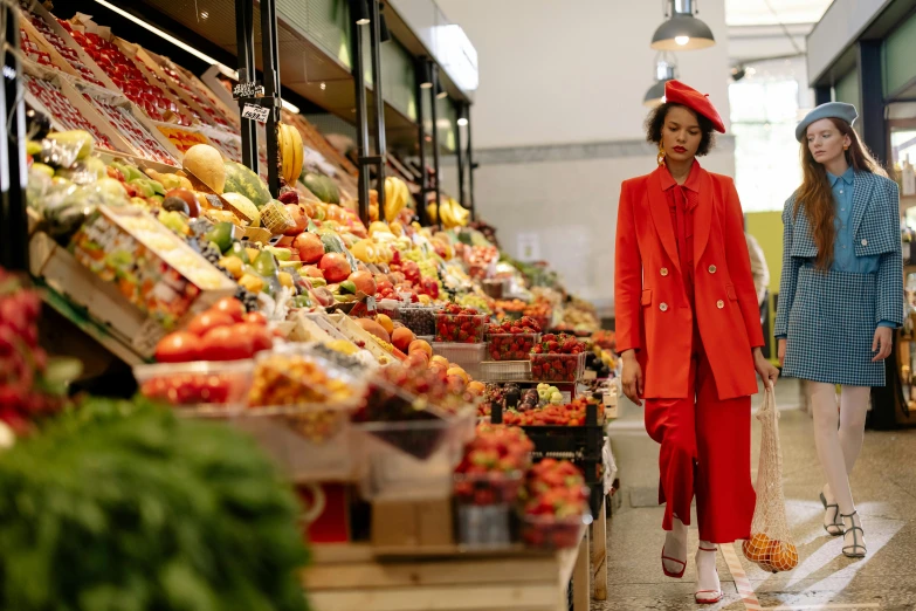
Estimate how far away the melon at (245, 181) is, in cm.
448.8
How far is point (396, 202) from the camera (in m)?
7.445
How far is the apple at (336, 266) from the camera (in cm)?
443.8
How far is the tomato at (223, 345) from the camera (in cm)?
206.8
